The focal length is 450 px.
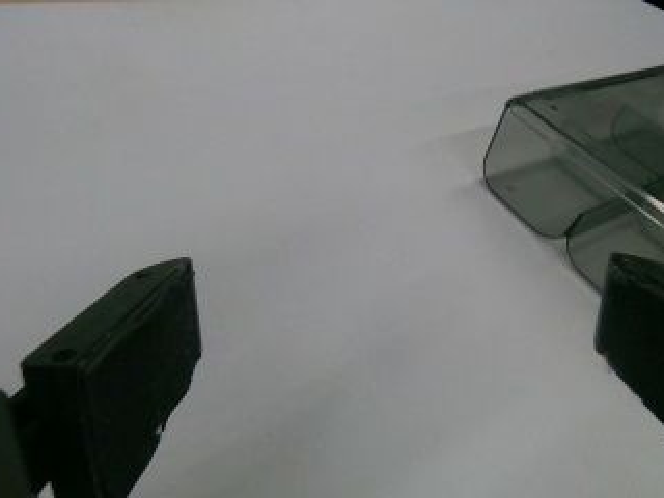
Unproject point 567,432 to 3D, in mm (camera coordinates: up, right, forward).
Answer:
(-65, 83, 155)

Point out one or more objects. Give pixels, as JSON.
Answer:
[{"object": "box", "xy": [638, 177]}]

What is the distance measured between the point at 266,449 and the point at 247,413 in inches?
0.51

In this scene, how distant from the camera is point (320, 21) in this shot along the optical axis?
0.361 meters

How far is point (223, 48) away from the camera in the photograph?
308 millimetres

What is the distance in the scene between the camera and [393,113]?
0.927 feet

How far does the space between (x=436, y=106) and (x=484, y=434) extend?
215 millimetres

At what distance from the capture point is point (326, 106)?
27.7 cm

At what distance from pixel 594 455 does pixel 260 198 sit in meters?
0.169

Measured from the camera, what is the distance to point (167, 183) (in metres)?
0.213

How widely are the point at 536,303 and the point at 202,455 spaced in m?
0.145

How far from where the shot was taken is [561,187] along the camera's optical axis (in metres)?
0.201

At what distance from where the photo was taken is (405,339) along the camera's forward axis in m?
0.173

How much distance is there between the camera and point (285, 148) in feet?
0.797

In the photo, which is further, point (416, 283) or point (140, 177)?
point (140, 177)

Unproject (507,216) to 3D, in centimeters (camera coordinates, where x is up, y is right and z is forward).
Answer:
(1.7, 9.1, 22.9)

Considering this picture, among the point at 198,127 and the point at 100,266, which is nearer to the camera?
the point at 100,266

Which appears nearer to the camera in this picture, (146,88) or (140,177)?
(140,177)
